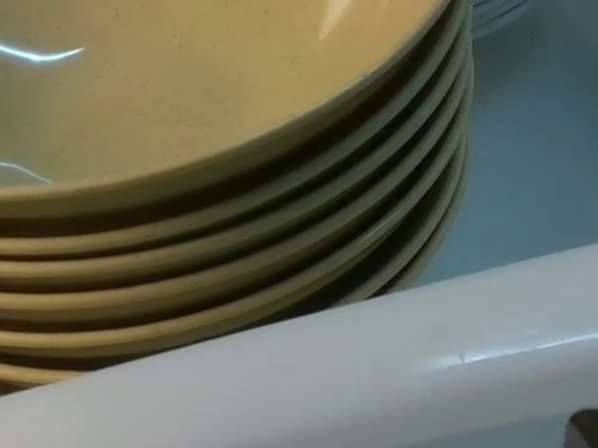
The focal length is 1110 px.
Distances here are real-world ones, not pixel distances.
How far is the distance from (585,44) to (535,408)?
1.035ft

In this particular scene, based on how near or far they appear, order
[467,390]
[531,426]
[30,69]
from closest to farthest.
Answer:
[467,390], [531,426], [30,69]

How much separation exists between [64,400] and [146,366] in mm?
20

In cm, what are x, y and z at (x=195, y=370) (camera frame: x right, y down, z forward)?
(-2.3, 3.3, 24.8)

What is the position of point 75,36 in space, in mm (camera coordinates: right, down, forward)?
(-82, -69, 403)

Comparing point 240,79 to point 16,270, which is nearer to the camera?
point 16,270

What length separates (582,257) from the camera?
0.25 meters

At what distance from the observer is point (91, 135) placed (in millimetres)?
384

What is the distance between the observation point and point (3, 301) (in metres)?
0.28

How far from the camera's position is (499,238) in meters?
0.45

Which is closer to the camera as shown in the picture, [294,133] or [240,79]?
[294,133]

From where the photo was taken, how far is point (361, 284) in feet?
1.04

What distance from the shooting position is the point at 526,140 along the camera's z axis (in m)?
0.49

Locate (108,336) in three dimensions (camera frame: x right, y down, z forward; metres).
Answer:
(-0.050, 0.030, 0.291)

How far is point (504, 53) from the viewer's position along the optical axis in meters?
0.53

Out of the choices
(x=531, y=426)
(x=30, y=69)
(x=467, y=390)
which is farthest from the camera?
(x=30, y=69)

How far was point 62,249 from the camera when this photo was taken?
0.27 m

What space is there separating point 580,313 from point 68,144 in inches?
7.94

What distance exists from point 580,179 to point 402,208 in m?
0.18

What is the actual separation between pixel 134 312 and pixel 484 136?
24.8 cm

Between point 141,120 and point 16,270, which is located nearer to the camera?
point 16,270

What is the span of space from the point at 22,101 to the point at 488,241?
193mm

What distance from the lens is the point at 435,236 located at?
33.8 cm
